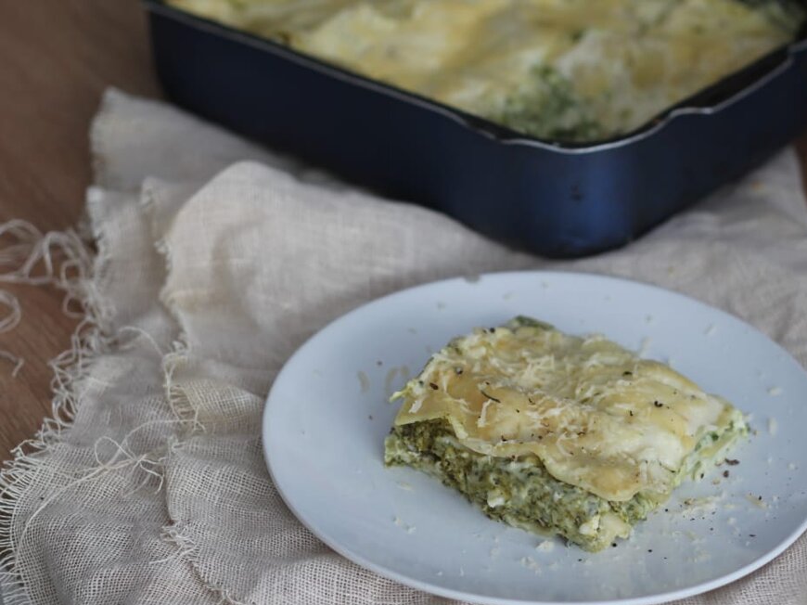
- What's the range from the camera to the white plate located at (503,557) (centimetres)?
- Approx. 73.6 centimetres
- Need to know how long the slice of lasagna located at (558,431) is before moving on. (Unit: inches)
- Approx. 5.0 inches
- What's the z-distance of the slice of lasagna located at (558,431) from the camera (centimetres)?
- Approx. 74.8 centimetres
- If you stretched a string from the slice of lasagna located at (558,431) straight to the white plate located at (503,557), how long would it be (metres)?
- Approx. 0.049 metres
